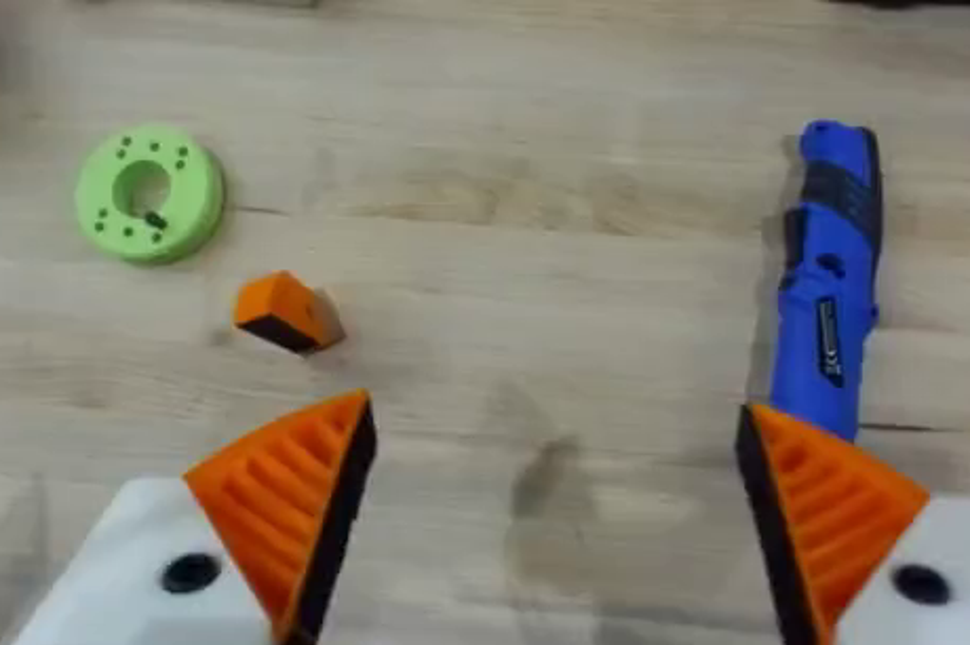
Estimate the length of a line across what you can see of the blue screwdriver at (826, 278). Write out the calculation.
Physical span ≈ 4.8 cm
Endpoints: (782, 274), (873, 284)
Span in the image = √((873 - 782)² + (284 - 274)²) = 92 px
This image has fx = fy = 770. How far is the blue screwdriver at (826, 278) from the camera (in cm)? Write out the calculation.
Depth = focal length · physical span / span in the image = 770 · 4.8 / 92 = 40.2 cm
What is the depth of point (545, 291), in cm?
47.2
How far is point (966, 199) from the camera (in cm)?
46.2
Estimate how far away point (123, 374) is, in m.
0.484
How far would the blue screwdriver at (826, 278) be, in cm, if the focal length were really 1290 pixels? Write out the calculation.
Depth = focal length · physical span / span in the image = 1290 · 4.8 / 92 = 67.3 cm
